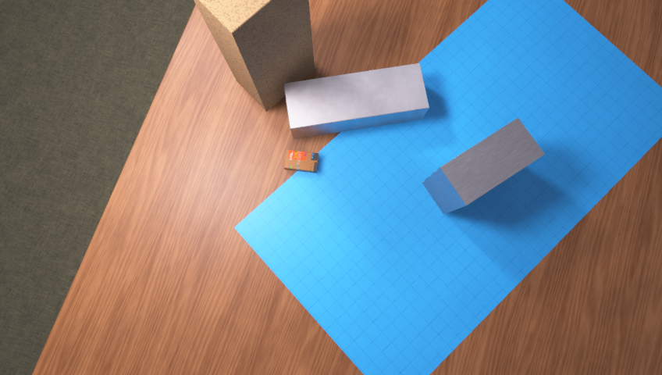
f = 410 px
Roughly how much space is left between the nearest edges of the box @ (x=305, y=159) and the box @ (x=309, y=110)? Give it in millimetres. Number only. 22
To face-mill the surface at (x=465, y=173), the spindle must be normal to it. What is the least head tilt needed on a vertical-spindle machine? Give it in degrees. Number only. 0
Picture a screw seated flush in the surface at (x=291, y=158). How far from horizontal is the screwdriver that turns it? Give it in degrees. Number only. 90
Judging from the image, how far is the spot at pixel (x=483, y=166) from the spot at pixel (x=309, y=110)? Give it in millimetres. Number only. 264
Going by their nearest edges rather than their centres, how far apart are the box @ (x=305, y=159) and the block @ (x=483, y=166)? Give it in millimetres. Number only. 171
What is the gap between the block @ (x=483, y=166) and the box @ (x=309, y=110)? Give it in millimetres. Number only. 88
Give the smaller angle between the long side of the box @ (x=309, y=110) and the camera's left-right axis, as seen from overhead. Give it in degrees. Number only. 9
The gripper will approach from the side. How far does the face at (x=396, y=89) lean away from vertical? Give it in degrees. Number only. 90
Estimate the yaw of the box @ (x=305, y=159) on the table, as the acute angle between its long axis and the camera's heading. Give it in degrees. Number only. 83
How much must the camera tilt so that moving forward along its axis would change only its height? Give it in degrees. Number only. 10
